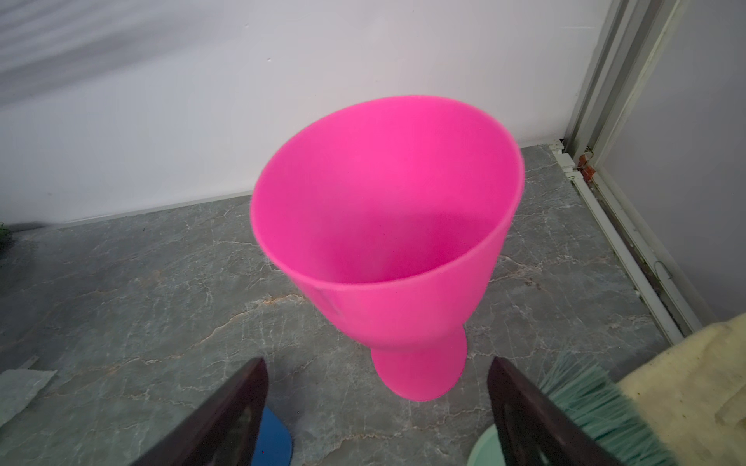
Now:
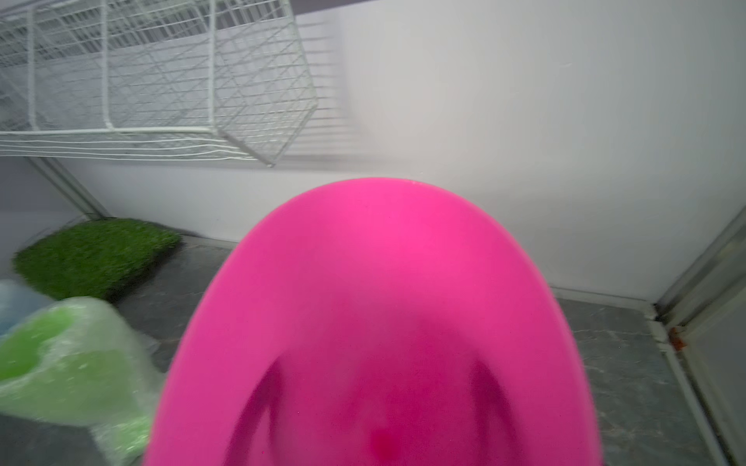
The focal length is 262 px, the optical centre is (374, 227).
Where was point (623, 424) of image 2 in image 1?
[530, 261]
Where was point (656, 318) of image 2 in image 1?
[564, 150]
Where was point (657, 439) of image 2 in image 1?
[565, 263]
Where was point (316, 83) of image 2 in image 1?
out of view
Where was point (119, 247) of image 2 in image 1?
out of view
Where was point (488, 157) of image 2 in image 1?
out of view
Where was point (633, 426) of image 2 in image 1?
[540, 259]
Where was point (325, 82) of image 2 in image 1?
out of view
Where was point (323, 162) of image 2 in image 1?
[112, 50]
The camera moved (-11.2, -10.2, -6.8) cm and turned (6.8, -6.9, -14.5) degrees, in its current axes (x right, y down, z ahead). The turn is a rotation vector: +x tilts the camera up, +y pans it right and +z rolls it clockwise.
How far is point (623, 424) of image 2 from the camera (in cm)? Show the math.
In image 1: (530, 261)
Lens distortion: small, but non-square pixels can throw off triangulation
Depth ≈ 27.1 cm
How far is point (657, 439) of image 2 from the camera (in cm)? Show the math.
In image 1: (565, 263)
Lens distortion: small, but non-square pixels can throw off triangulation
Depth ≈ 25.9 cm
